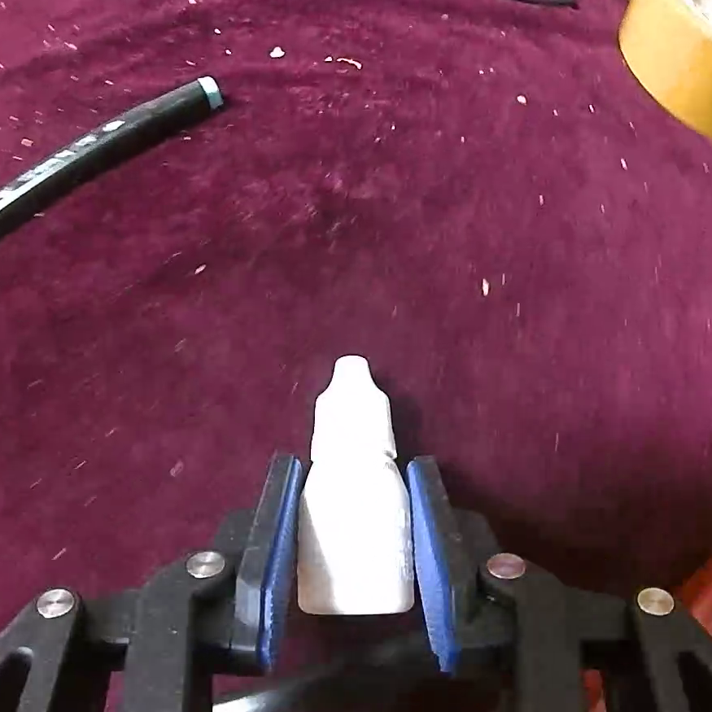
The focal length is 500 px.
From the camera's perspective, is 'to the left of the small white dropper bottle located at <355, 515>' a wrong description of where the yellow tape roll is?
yes
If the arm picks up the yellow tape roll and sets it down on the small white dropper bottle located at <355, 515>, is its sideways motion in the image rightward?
no
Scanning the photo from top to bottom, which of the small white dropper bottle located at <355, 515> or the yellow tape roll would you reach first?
the yellow tape roll
